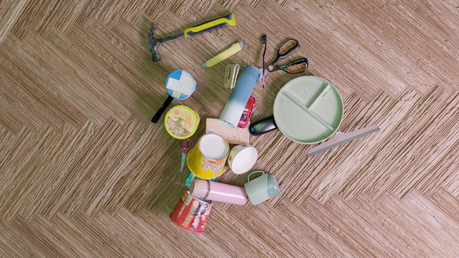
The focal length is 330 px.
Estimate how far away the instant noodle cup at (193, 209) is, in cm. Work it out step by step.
Edges: (169, 214), (204, 230)
True size across the line of sight ≈ 13.7 cm
Size in the image = √((204 − 169)² + (230 − 214)²) = 38 px
Depth = focal length × true size ÷ size in the image = 330 × 13.7 ÷ 38 = 119.0 cm
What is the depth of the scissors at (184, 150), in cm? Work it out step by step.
Edges: (179, 139), (182, 172)
True size across the line of sight ≈ 12.0 cm
Size in the image = √((182 − 179)² + (172 − 139)²) = 33 px
Depth = focal length × true size ÷ size in the image = 330 × 12.0 ÷ 33 = 120.0 cm
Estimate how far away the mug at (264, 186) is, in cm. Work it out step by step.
Edges: (246, 193), (275, 178)
True size across the line of sight ≈ 11.6 cm
Size in the image = √((275 − 246)² + (193 − 178)²) = 33 px
Depth = focal length × true size ÷ size in the image = 330 × 11.6 ÷ 33 = 116.0 cm
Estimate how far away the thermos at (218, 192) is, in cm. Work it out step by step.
Edges: (189, 186), (247, 197)
True size across the line of sight ≈ 20.4 cm
Size in the image = √((247 − 189)² + (197 − 186)²) = 59 px
Depth = focal length × true size ÷ size in the image = 330 × 20.4 ÷ 59 = 114.1 cm
